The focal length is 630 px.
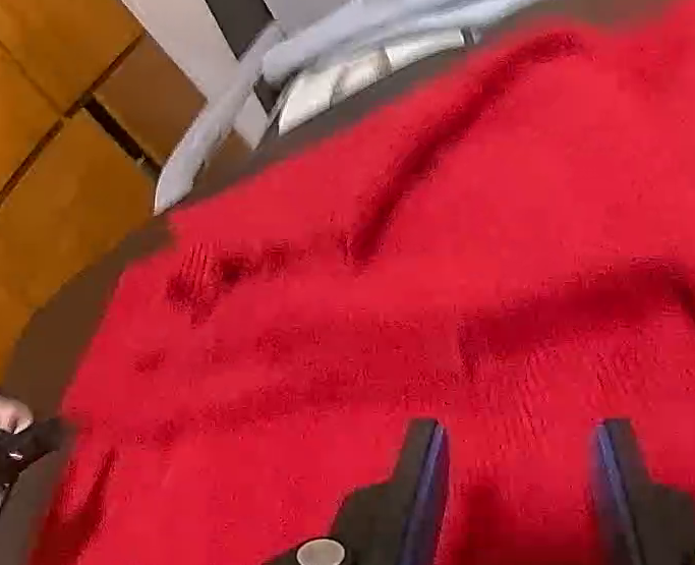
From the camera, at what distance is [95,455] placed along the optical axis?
0.380 metres

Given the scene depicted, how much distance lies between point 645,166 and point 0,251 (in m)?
1.255

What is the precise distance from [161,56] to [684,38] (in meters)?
1.562

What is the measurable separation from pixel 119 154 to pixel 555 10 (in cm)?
118.7

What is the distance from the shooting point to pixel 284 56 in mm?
999

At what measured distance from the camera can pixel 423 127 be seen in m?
0.288

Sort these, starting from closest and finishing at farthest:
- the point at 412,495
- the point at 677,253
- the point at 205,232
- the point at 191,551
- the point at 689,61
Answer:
1. the point at 412,495
2. the point at 677,253
3. the point at 689,61
4. the point at 191,551
5. the point at 205,232

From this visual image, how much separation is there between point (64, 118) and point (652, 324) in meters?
1.411

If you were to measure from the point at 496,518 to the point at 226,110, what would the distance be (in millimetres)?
929

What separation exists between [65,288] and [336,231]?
780 mm

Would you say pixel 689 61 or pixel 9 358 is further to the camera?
pixel 9 358

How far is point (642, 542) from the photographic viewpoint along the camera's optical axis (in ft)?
0.247

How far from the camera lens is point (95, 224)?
129.2cm

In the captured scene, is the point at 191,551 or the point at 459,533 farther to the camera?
the point at 191,551

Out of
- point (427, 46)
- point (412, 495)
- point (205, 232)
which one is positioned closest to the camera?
point (412, 495)

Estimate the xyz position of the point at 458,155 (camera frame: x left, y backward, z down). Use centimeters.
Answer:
(-4.9, -27.4, -5.7)

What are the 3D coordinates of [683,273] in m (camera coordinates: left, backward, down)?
(-0.092, -0.155, -0.002)

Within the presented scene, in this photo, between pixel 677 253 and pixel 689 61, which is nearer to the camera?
pixel 677 253

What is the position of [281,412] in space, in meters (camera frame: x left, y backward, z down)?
(0.029, -0.260, 0.054)

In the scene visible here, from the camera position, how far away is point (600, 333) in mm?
175

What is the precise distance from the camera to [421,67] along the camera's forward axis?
0.503 metres

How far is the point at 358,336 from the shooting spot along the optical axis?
0.780 ft

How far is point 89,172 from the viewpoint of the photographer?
4.272 feet
